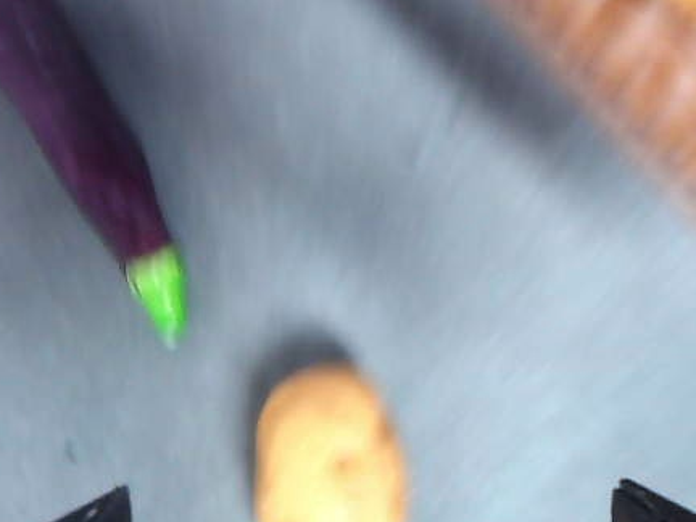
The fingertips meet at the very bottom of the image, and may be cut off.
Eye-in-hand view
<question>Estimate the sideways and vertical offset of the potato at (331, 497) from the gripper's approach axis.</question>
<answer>Left 0.6 inches and down 2.3 inches</answer>
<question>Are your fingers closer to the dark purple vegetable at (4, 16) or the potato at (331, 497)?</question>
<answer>The potato</answer>
